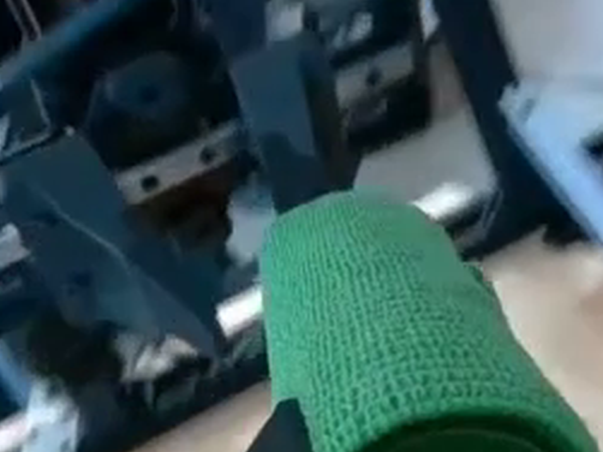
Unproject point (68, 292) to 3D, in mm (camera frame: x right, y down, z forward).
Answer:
(-69, 20, 226)

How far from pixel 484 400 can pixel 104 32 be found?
0.189m

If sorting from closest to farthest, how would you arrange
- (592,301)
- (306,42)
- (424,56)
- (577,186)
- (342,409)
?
(342,409) → (306,42) → (424,56) → (592,301) → (577,186)

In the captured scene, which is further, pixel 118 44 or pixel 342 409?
pixel 118 44

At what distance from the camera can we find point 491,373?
3.28 inches

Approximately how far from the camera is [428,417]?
7.6 centimetres

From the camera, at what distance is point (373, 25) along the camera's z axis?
0.249 metres

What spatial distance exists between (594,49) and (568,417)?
144.33 inches

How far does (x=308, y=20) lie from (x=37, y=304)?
12.2 centimetres

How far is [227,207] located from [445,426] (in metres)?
0.182

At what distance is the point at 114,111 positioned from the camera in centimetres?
23.3

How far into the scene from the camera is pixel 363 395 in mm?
82

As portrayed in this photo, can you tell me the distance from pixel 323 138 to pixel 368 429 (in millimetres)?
160

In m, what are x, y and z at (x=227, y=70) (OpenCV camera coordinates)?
(-0.023, -0.046, 0.238)

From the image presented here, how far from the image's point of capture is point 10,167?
0.210 meters

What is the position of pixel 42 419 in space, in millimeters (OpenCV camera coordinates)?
(-218, 162, 634)

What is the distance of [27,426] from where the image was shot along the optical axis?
2.091ft

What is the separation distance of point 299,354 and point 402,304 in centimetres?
1.5

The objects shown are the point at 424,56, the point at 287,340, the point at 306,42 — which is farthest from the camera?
the point at 424,56

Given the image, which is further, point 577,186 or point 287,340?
point 577,186

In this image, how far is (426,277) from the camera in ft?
0.352

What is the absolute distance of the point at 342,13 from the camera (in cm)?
24.3

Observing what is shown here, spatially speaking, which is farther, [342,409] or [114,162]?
[114,162]
